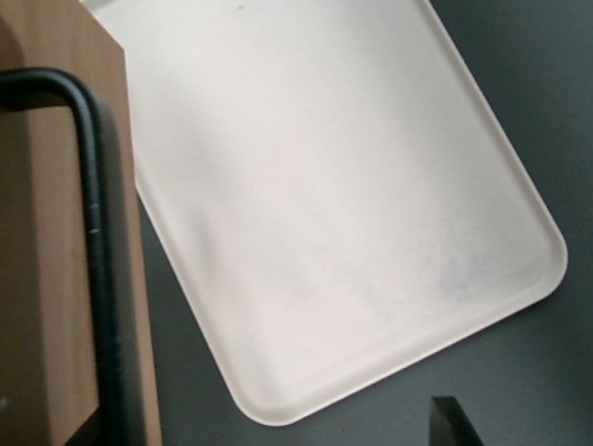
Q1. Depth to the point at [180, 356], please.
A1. 16in

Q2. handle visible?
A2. yes

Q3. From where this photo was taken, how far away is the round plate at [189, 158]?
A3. no round plate visible

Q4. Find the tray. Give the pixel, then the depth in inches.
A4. [329, 166], 16in

